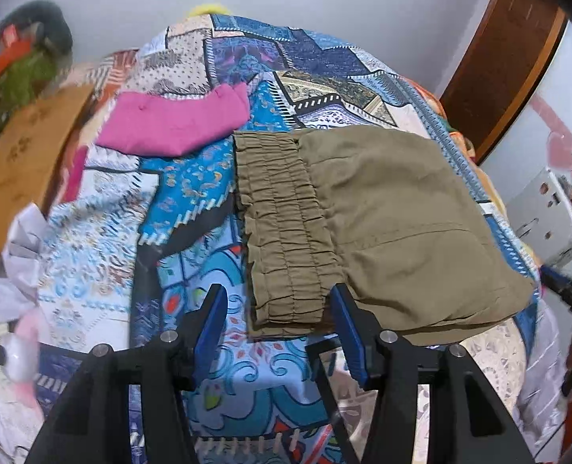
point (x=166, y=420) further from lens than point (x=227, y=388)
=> No
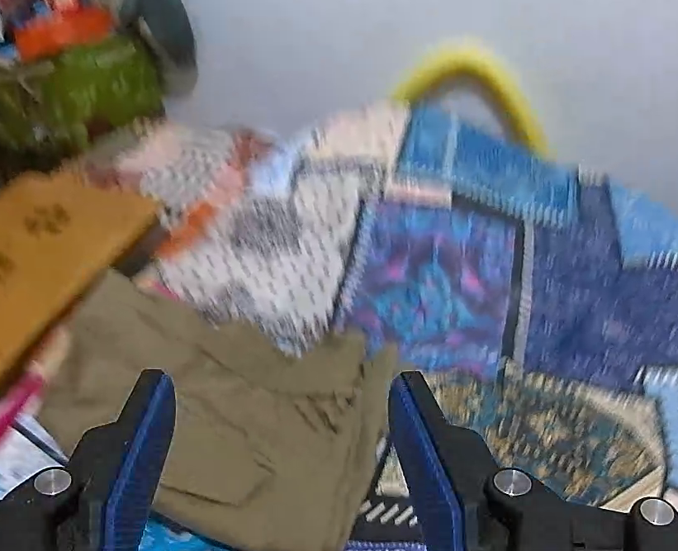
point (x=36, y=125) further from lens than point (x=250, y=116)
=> No
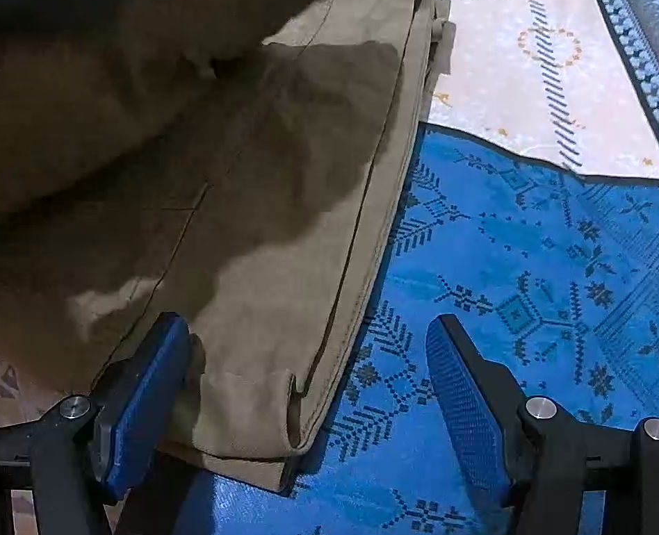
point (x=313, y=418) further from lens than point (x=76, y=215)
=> No
